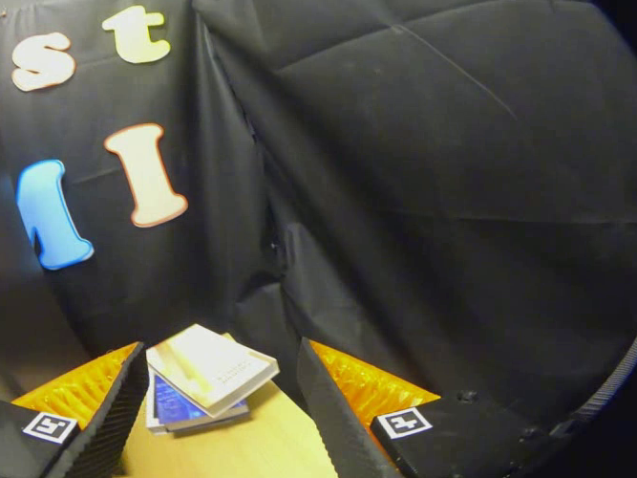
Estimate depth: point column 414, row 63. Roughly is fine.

42 centimeters.

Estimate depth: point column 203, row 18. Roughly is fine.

71 centimeters.

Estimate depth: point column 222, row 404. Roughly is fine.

44 centimeters.

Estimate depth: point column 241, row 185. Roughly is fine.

84 centimeters.

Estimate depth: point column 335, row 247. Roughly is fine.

78 centimeters.

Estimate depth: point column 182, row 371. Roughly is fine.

50 centimeters.

